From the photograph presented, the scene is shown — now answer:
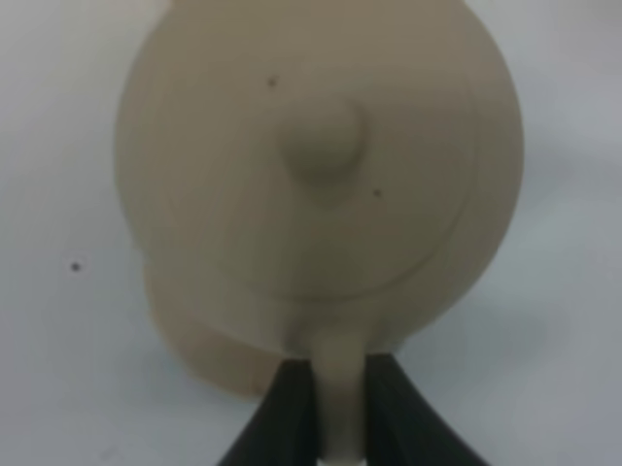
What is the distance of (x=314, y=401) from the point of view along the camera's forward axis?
0.334 feet

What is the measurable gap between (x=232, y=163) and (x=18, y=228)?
103mm

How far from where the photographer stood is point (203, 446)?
0.763 feet

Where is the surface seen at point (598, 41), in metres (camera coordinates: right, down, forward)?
(0.123, -0.083, 0.251)

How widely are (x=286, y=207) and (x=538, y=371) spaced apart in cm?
19.1

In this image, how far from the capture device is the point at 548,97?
0.249 metres

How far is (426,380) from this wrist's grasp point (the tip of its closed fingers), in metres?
0.145

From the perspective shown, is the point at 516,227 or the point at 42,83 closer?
the point at 42,83

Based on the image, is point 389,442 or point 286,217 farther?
point 286,217

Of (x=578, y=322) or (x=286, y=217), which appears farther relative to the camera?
(x=578, y=322)

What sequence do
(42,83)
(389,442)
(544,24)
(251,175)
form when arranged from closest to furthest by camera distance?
(389,442)
(251,175)
(42,83)
(544,24)

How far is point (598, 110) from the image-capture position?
0.257 meters

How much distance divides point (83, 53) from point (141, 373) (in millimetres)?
114

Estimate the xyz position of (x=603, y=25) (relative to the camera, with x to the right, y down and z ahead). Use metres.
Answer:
(0.125, -0.090, 0.251)

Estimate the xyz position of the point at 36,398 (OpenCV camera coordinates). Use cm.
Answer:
(-9.6, 5.7, 20.9)

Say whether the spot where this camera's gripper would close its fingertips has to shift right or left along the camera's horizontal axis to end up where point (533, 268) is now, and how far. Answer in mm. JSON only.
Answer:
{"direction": "right", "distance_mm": 95}

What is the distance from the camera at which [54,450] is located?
0.704 ft

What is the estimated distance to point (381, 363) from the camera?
11.0 centimetres

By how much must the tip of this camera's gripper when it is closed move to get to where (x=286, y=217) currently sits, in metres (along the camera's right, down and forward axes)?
(-0.010, -0.035, 0.014)

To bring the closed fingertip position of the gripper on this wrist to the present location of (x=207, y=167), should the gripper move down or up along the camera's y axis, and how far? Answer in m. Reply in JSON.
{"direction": "up", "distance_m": 0.046}

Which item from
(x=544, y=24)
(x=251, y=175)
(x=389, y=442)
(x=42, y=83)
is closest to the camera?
(x=389, y=442)

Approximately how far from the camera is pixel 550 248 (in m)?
0.262

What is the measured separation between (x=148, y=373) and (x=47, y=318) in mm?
41

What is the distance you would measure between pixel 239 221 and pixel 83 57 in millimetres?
99

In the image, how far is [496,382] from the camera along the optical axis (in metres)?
0.266

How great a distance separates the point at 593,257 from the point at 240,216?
0.659ft

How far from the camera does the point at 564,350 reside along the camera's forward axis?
275 mm
